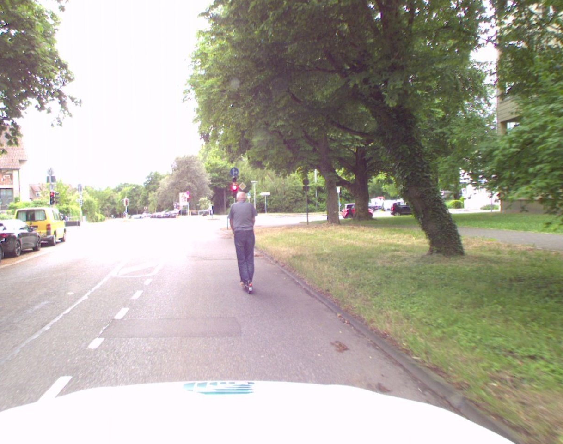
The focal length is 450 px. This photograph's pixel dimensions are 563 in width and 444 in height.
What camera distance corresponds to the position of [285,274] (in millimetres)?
10668

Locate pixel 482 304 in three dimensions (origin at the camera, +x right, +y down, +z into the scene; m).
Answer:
(2.48, 1.03, 6.24)

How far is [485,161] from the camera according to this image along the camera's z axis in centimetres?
636

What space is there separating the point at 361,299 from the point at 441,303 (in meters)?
1.05

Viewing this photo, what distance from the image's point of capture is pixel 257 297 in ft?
25.9

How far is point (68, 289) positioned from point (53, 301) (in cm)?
126

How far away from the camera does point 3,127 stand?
1216cm

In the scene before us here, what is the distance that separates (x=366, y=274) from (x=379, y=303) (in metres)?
2.14

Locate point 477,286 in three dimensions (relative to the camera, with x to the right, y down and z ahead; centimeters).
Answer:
(276, 92, 708)

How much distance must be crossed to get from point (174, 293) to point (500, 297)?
514cm

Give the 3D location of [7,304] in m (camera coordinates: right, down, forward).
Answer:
(-4.66, 1.38, 6.98)

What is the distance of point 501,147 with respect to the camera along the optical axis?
542 cm

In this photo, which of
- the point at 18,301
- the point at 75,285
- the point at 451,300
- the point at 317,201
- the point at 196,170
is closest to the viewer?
the point at 451,300

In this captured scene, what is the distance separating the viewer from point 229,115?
1213 cm

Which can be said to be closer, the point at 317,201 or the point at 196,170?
the point at 317,201

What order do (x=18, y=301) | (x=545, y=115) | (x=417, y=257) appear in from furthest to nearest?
1. (x=417, y=257)
2. (x=18, y=301)
3. (x=545, y=115)

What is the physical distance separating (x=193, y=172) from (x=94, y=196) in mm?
20342

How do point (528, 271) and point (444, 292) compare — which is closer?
point (444, 292)

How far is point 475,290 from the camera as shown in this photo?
685 cm

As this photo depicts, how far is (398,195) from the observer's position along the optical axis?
1021 cm

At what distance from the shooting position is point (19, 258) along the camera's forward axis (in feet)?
49.9

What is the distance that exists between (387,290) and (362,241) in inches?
292

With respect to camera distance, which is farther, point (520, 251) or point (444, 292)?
point (520, 251)
